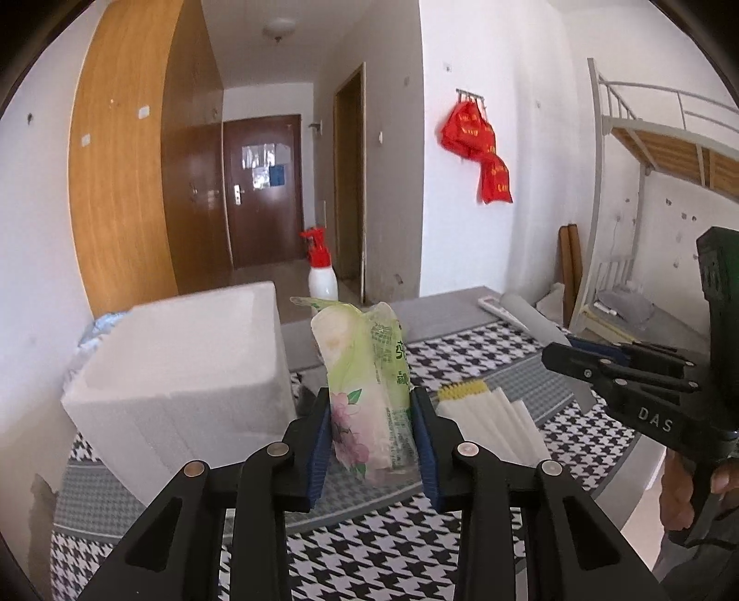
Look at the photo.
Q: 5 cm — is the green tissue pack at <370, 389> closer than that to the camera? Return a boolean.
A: False
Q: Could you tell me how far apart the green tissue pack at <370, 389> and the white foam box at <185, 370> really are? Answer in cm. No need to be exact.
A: 13 cm.
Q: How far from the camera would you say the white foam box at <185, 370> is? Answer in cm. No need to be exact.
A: 15 cm.
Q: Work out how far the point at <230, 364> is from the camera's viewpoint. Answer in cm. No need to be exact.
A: 16 cm.
